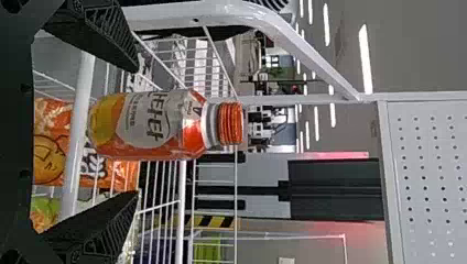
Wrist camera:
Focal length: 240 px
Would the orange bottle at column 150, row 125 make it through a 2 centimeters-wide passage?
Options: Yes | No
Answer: No
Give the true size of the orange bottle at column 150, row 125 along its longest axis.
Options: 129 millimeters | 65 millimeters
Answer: 129 millimeters
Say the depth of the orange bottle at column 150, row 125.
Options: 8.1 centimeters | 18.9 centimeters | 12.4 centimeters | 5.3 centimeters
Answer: 18.9 centimeters
